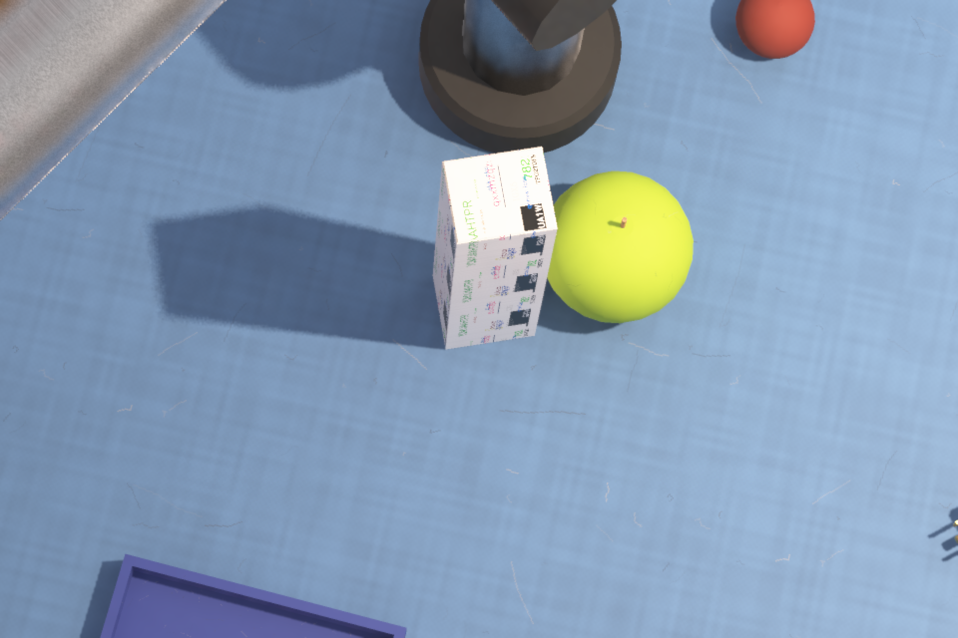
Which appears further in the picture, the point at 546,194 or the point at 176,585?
the point at 176,585

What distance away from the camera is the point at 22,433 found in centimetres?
144.0

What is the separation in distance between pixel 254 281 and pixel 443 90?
133mm

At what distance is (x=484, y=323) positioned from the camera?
56.10 inches

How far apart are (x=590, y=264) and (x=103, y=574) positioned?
27.7cm

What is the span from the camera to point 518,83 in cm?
144.5

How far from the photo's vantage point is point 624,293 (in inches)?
55.63

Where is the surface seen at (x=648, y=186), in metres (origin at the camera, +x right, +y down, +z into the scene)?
(0.081, -0.064, 1.425)

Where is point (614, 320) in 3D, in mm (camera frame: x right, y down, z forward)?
(65, 1, 1433)

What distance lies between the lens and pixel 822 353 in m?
1.467

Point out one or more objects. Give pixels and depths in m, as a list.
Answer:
- ball (774,26): 1.474 m

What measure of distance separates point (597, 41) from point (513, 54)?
7.5 cm

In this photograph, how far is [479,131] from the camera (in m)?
1.462

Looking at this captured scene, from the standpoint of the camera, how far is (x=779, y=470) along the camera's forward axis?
145.0cm

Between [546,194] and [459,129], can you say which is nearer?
[546,194]

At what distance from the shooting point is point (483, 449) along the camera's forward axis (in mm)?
1447

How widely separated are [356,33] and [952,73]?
0.304 meters
